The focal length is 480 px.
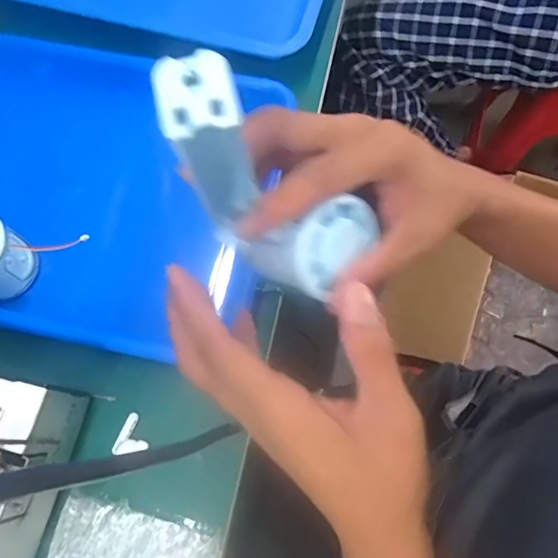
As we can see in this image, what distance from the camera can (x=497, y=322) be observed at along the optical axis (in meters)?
0.960

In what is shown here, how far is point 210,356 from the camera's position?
0.769ft

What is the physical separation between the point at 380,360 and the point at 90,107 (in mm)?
367

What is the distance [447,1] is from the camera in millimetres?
737

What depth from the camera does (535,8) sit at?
0.700m

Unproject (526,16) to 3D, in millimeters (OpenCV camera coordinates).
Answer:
(359, -381, 703)

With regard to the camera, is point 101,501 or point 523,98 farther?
point 523,98

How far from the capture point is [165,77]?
17.0 cm

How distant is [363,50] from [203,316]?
28.36 inches

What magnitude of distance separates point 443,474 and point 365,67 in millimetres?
661

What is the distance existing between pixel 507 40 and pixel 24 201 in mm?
703

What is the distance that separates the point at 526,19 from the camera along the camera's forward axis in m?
0.703

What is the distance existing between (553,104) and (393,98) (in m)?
0.270

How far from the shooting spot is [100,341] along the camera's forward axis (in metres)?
0.345

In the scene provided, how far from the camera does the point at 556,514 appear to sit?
29.1 cm

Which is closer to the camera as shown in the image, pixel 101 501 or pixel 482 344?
pixel 101 501

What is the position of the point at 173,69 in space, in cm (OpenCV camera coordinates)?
(-3.7, -7.4, 17.1)

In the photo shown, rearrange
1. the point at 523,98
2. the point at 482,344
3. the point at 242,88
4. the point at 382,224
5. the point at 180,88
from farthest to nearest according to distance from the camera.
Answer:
the point at 482,344 → the point at 523,98 → the point at 242,88 → the point at 382,224 → the point at 180,88

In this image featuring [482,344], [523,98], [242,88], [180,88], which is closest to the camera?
[180,88]

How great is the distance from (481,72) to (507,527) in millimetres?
702

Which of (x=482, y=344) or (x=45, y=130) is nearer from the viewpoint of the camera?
(x=45, y=130)

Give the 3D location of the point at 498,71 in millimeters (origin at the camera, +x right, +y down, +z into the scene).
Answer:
(351, -331, 772)

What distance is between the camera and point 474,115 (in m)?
1.309
